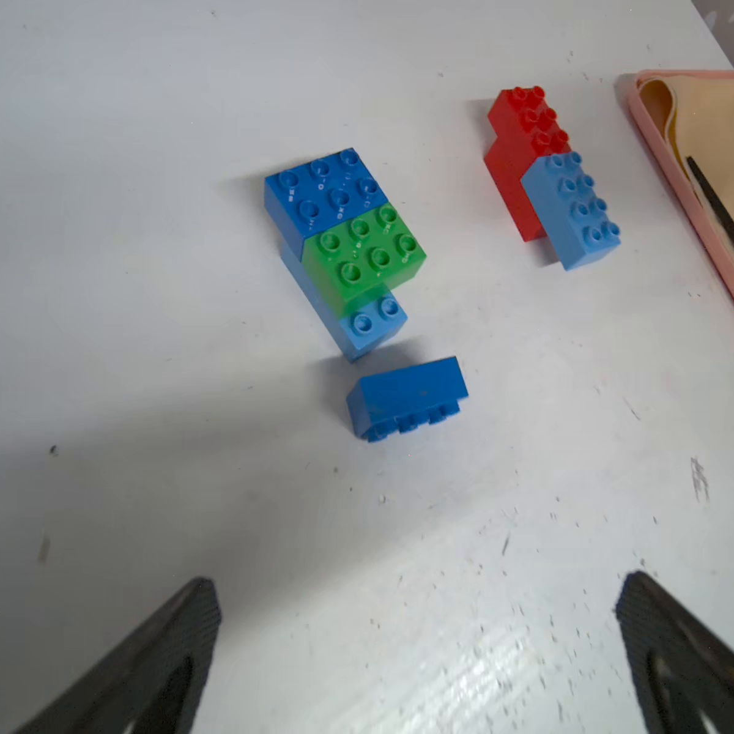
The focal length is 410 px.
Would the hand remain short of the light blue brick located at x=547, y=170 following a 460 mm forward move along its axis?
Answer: No
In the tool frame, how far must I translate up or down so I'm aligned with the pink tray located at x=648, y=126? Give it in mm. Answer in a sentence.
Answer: Go 95 mm up.
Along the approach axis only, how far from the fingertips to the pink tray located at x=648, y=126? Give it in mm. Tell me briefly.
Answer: The pink tray located at x=648, y=126: 334 mm.
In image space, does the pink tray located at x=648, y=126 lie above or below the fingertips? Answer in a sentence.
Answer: In the photo, the pink tray located at x=648, y=126 is above the fingertips.
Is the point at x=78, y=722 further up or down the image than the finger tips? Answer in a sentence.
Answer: The point at x=78, y=722 is further down in the image.
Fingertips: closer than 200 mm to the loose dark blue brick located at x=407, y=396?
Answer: Yes
